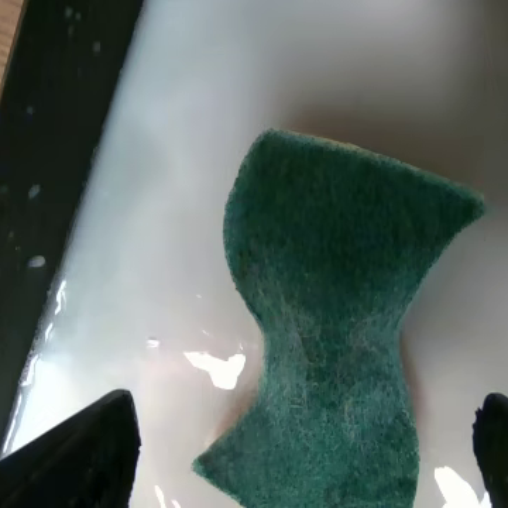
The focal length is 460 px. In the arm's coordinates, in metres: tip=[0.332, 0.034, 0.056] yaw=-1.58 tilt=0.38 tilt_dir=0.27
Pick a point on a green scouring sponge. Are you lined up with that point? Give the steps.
Green scouring sponge: at (340, 282)
Going straight down, the gripper lands at: (316, 365)
Gap right in the picture ≈ 0.006 m
Gap up in the picture ≈ 0.024 m
Picture right, in the arm's axes = (cos(yaw), sin(yaw)) = (cos(-1.58), sin(-1.58)) = (-0.009, -1.000)
Picture up, in the arm's axes = (-sin(yaw), cos(yaw)) = (1.000, -0.009)
Move = gap right · picture right + gap up · picture up = 0.006 · (-0.009, -1.000) + 0.024 · (1.000, -0.009) = (0.024, -0.006) m
New position = tip + move = (0.332, 0.034) + (0.024, -0.006) = (0.356, 0.028) m
Distance to move = √(0.024² + (-0.006)²) = 0.025 m
Lined up (within 0.02 m)? 0.025 ≥ 0.02, so no
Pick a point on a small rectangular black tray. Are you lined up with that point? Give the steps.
Small rectangular black tray: at (4, 212)
Going straight down, the gripper lands at: (316, 365)
Gap right in the picture ≈ -0.093 m
Gap up in the picture ≈ 0.041 m
Picture right, in the arm's axes = (cos(yaw), sin(yaw)) = (cos(-1.58), sin(-1.58)) = (-0.009, -1.000)
Picture up, in the arm's axes = (-sin(yaw), cos(yaw)) = (1.000, -0.009)
Move = gap right · picture right + gap up · picture up = -0.093 · (-0.009, -1.000) + 0.041 · (1.000, -0.009) = (0.042, 0.093) m
New position = tip + move = (0.332, 0.034) + (0.042, 0.093) = (0.374, 0.127) m
Distance to move = √(0.042² + 0.093²) = 0.102 m
Lined up (within 0.02 m)? 0.102 ≥ 0.02, so no
